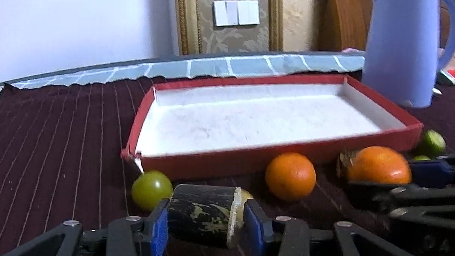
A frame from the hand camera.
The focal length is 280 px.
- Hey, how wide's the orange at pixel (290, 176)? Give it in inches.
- Around 1.7 in across.
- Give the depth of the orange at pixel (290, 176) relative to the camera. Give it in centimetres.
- The depth is 21.6 cm.
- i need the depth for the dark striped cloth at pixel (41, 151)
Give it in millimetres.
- 319 mm, roughly.
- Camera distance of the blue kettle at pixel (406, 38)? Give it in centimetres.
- Its depth is about 35.6 cm.
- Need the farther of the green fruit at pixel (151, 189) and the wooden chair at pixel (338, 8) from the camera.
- The wooden chair is farther.
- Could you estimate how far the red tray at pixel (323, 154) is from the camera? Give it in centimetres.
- 25.2 cm, roughly.
